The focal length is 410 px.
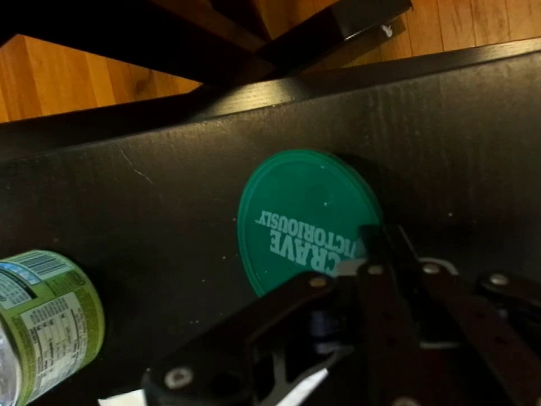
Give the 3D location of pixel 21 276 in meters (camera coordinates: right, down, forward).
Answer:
(-0.141, 0.042, 0.250)

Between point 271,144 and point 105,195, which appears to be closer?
point 271,144

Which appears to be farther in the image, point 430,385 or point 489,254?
point 489,254

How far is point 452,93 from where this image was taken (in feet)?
0.608

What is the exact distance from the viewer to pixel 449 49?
83.8 centimetres

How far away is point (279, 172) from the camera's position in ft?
0.612

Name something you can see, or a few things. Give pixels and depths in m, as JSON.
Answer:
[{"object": "lid", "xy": [305, 197], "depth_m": 0.181}]

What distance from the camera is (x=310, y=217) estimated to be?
0.181 metres

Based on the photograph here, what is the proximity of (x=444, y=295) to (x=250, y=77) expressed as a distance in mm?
803

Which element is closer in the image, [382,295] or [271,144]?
[382,295]

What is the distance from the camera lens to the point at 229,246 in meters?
0.244

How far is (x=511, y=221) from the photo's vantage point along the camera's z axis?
0.186m

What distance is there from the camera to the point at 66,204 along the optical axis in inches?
11.17

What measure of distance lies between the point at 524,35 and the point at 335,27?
374 mm

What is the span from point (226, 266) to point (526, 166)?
0.548ft

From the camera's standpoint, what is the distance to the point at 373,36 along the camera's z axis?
2.884ft

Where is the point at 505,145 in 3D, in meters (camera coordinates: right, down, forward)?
(0.108, -0.027, 0.181)

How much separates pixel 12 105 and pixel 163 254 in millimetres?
1293
